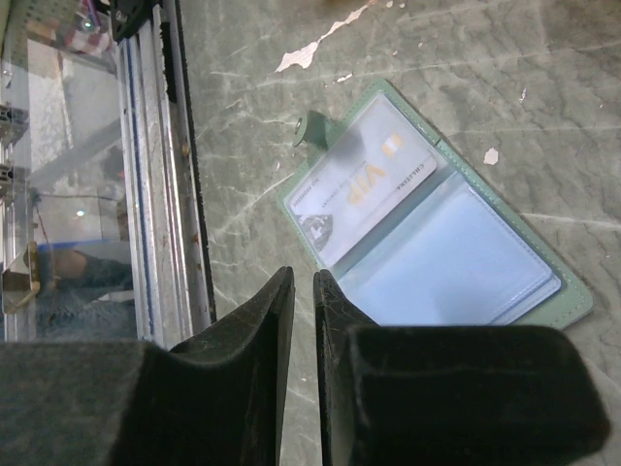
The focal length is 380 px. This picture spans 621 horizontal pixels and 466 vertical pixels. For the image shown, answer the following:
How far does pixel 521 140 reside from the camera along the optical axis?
0.17m

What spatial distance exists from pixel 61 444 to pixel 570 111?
0.20 m

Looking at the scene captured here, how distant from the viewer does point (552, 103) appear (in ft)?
0.55

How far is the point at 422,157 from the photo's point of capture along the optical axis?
196mm

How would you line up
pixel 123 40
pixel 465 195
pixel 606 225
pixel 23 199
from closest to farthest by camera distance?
pixel 606 225
pixel 465 195
pixel 123 40
pixel 23 199

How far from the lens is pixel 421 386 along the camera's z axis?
0.112ft

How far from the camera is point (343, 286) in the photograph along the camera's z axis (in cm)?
22.4

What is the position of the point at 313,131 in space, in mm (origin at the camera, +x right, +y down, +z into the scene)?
(-3, -63, 245)

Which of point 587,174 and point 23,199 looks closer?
point 587,174

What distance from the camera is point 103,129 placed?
0.46 metres

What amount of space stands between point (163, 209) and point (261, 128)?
14.0 centimetres

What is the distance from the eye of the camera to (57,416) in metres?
0.03

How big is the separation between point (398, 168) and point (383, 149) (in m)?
0.01

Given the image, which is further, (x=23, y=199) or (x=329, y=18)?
(x=23, y=199)

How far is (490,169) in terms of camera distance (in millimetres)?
183

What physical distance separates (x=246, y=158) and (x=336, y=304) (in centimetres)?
20.7

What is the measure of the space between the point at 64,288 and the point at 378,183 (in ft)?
1.63

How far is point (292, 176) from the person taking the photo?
0.26m

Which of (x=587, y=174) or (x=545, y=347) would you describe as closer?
(x=545, y=347)

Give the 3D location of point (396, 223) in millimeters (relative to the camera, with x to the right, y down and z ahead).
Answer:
(42, -3, 203)

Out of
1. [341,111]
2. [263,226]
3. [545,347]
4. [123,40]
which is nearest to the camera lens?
[545,347]

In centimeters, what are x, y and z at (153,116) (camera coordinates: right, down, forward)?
(-16.4, -11.3, 37.9)

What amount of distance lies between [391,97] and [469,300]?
118 millimetres
